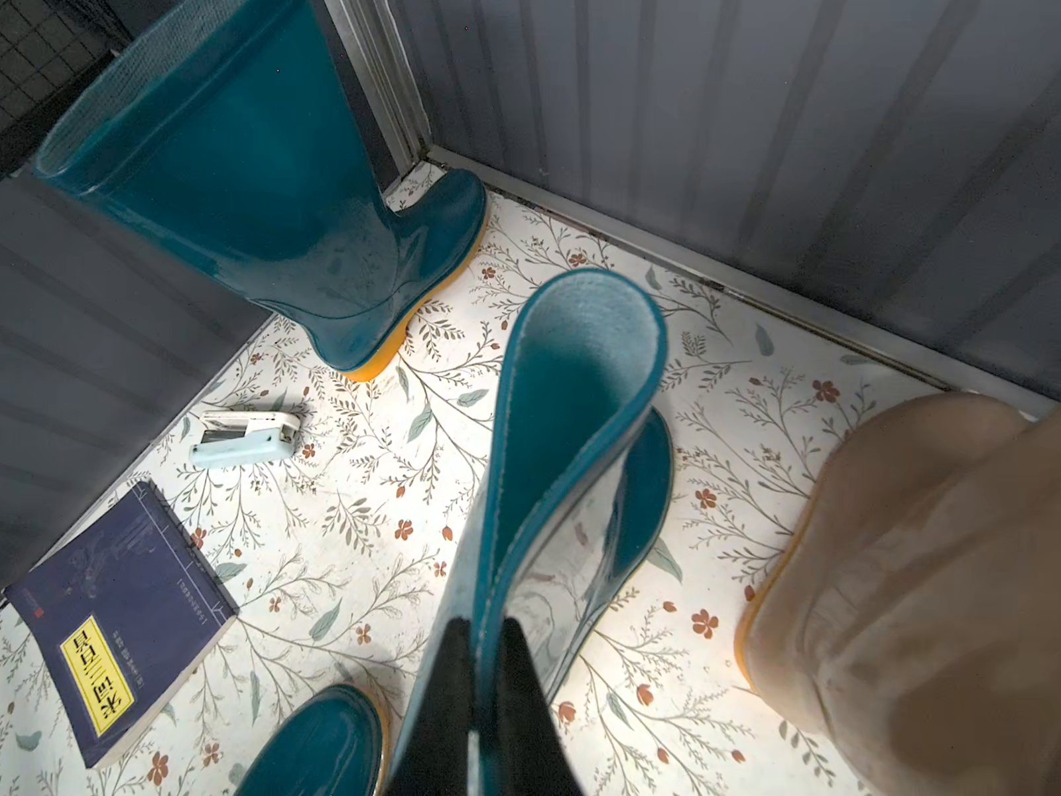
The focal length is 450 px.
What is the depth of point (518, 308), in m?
0.445
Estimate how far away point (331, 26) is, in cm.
47.6
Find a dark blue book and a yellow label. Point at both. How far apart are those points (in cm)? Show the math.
Dark blue book: pixel (126, 609), depth ≈ 39.3 cm
Yellow label: pixel (95, 670), depth ≈ 37.3 cm
Difference across the image ≈ 4.0 cm
Depth difference = 39.3 - 37.3 = 2.0 cm
Straight-line distance = √(difference across the image² + depth difference²) = √(4.0² + 2.0²) = 4.5 cm
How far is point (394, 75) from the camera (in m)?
0.529
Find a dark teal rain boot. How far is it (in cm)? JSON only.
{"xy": [210, 144], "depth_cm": 23.6}
